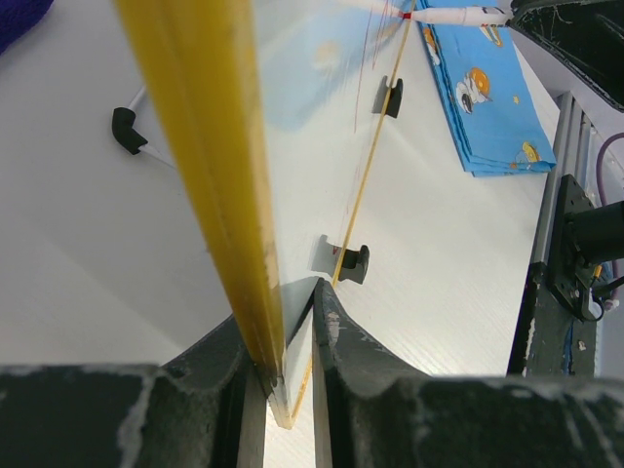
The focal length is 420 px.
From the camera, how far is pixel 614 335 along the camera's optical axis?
52.6 cm

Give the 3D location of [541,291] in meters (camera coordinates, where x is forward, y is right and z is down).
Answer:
(0.440, 0.235, 0.059)

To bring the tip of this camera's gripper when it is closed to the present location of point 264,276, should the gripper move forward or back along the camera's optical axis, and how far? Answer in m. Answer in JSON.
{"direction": "back", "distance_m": 0.075}

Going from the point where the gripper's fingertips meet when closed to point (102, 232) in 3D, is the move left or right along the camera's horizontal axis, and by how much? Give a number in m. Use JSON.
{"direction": "left", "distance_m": 0.094}

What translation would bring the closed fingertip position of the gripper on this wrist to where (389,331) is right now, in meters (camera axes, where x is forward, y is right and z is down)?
(0.150, 0.063, 0.049)

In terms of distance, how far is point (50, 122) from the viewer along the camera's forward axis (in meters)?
0.20

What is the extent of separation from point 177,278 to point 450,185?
0.28m

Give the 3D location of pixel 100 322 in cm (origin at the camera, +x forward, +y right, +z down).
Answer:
(18.9, -9.8, 4.1)

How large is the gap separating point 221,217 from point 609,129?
2.776 feet

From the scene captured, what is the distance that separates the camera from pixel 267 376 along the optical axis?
0.10 meters

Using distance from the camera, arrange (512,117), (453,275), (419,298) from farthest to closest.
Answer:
(512,117), (453,275), (419,298)

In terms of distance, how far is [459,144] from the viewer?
425 mm

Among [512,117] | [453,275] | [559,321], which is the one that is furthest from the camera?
[512,117]

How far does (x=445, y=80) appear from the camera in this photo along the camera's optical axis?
437 millimetres

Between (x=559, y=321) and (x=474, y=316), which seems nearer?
(x=474, y=316)

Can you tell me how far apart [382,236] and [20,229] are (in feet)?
0.76

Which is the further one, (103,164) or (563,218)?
(563,218)

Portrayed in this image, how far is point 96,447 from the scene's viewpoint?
29 millimetres

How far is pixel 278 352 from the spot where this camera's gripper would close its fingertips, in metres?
0.05

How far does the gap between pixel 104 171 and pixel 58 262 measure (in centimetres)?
5.2

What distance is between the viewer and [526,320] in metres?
0.42

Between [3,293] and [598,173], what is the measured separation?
75.4 centimetres

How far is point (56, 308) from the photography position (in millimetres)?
180

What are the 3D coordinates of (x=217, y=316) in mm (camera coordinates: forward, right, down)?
(225, -51, 44)

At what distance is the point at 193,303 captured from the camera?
0.22 m

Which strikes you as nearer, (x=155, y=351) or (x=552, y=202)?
(x=155, y=351)

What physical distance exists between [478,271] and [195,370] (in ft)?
1.18
